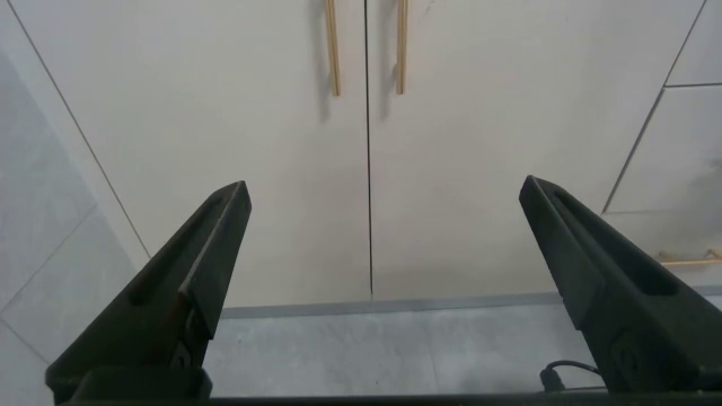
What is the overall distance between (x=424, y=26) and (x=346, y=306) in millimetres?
596

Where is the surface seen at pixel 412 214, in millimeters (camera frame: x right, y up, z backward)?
(89, -11, -623)

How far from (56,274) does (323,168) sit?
0.40 meters

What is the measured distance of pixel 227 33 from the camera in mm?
433

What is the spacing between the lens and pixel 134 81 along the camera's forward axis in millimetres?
463

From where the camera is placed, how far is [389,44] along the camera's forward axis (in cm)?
44.9

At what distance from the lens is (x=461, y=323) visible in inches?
32.66

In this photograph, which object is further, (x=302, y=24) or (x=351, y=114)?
(x=351, y=114)

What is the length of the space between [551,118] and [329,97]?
12.41 inches

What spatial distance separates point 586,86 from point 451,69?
189mm

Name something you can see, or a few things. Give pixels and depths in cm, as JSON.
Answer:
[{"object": "double cabinet doors", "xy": [474, 169], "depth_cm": 57.2}]

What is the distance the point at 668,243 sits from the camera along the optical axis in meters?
0.68

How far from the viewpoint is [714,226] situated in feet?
2.17

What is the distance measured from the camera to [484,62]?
468mm

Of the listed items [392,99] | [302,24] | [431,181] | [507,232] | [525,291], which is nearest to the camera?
[302,24]

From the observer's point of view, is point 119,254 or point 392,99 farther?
point 119,254

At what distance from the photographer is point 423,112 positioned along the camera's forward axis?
0.51m

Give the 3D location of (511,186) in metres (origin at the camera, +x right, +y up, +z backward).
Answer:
(0.247, 0.035, -0.595)
